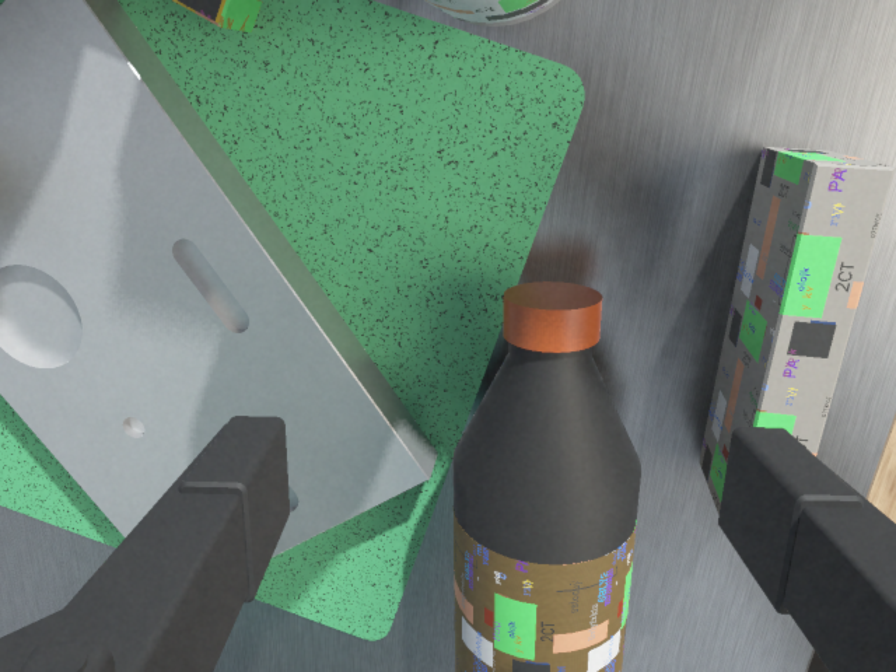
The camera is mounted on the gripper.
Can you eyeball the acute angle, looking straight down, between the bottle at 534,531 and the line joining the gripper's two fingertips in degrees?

88°

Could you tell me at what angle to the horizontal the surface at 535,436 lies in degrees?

27°

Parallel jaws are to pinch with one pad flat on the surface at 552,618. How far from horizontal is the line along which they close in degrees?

83°

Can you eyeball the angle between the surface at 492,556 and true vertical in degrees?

61°

